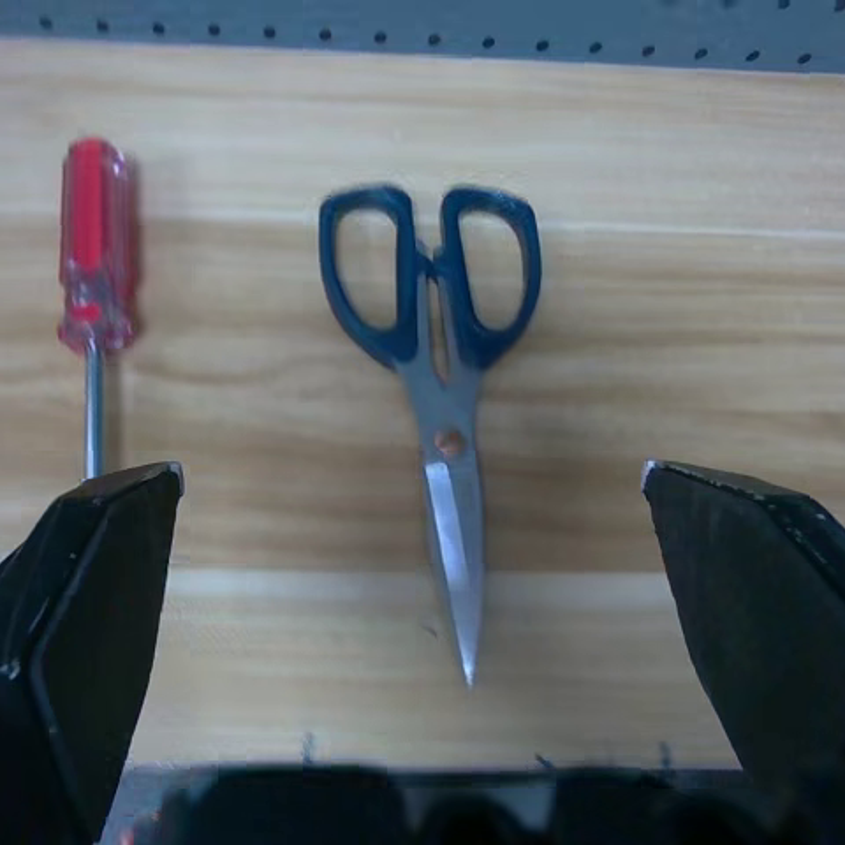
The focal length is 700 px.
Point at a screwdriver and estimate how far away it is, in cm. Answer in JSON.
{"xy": [99, 185], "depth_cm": 23.9}
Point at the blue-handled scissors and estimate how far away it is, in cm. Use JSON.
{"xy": [442, 404], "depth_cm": 22.8}
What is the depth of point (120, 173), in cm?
25.0
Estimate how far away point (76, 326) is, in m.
0.22
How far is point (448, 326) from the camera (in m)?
0.24
